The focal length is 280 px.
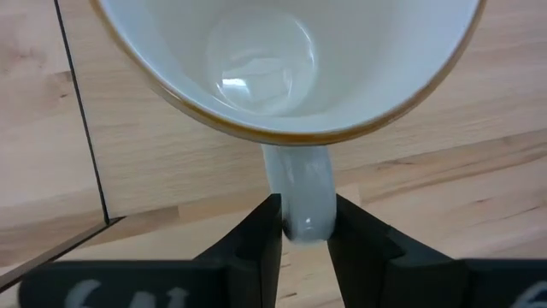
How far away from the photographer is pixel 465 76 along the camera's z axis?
23.0cm

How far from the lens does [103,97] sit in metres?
0.204

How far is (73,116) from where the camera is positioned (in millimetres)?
202

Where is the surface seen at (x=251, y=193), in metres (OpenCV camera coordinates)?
(-0.020, 0.030, 0.224)

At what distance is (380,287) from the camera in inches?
2.41

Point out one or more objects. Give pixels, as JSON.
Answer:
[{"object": "white-lined mug", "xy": [282, 59]}]

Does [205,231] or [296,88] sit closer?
[296,88]

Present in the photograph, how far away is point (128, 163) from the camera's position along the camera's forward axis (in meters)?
0.209

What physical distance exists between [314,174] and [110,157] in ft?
0.599

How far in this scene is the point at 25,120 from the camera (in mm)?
198

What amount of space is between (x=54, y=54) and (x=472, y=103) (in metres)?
0.334

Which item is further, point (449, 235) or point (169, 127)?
point (449, 235)

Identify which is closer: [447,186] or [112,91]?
[112,91]

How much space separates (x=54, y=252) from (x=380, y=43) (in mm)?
258

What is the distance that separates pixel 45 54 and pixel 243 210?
0.602 feet

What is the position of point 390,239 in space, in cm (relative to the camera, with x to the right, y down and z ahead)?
(2.8, 2.0, 6.7)

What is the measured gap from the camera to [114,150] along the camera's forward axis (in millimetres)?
207

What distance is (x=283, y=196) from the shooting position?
91 mm
